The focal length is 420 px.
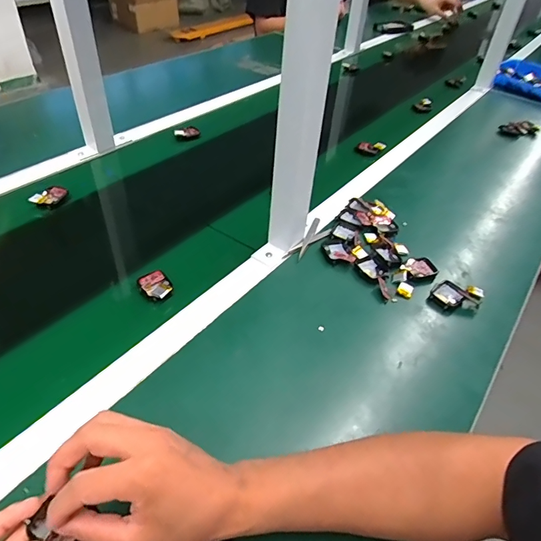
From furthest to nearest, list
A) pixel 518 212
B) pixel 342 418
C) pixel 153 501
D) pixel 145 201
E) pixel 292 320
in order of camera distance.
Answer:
pixel 145 201 > pixel 518 212 > pixel 292 320 > pixel 342 418 > pixel 153 501

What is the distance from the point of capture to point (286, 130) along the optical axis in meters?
0.496

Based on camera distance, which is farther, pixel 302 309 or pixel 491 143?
pixel 491 143

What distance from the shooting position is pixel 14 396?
0.461m

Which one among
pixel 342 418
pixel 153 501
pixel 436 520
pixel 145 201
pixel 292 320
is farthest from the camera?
pixel 145 201

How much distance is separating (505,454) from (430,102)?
85.9cm

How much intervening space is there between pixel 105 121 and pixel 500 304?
71.1cm

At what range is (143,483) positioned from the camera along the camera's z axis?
27.3 cm

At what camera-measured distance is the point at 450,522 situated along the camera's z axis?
12.63 inches

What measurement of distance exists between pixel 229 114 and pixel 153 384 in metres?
0.558

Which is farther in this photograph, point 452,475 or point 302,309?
point 302,309

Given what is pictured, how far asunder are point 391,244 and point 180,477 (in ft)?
1.470

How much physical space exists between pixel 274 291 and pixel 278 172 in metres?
0.153

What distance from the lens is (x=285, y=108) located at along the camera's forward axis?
47.8 cm

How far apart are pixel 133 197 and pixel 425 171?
577 millimetres

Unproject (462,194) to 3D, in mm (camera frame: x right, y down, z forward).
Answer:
(351, -140, 771)

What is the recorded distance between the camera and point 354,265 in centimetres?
58.6

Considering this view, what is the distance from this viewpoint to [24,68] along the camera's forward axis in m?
2.313

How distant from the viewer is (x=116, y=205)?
2.839 feet

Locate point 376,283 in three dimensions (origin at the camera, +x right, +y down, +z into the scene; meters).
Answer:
(0.143, 0.017, 0.564)

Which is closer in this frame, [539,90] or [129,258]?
[129,258]

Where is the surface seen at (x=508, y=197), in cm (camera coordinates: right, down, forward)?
(42.1, -12.9, 74.4)

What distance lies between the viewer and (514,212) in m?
0.705
